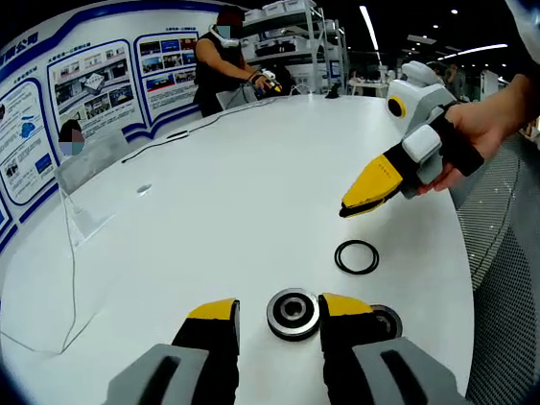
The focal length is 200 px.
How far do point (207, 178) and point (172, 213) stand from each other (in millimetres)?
115

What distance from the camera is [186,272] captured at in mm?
207

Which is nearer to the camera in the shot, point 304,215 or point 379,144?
point 304,215

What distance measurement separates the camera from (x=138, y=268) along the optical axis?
0.715 feet

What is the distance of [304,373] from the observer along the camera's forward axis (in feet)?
0.35

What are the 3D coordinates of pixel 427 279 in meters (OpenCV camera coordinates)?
(0.155, 0.076, 0.146)

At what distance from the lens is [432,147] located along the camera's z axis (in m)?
0.12

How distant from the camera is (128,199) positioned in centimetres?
39.5

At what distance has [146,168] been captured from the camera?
555 millimetres

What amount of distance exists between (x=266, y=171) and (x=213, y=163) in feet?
0.51

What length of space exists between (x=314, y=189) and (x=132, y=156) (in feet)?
2.65

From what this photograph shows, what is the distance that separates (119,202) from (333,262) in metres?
0.48

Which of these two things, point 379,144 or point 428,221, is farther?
point 379,144

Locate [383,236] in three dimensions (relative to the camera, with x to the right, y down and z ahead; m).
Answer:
(0.131, 0.039, 0.207)

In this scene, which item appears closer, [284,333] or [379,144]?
[284,333]

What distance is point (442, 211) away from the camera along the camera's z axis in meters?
0.21

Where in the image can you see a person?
[223,57]

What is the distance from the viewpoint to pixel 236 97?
1432 millimetres
